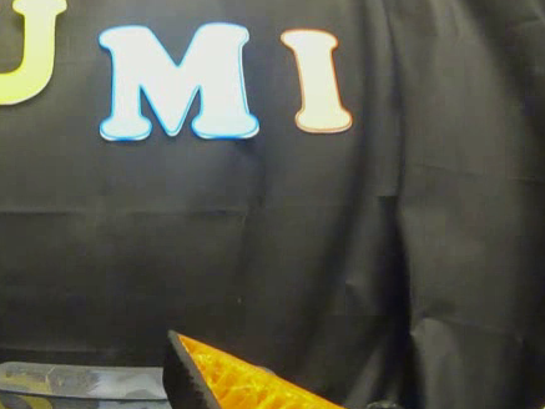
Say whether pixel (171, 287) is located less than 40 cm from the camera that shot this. No.
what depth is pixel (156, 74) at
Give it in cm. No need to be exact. Approximately 68 cm.
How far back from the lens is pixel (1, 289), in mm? Roughly 604 mm from the viewpoint.
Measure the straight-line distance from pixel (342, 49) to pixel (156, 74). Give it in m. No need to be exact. Around 0.44 m, point to point.
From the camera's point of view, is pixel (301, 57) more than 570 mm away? Yes.
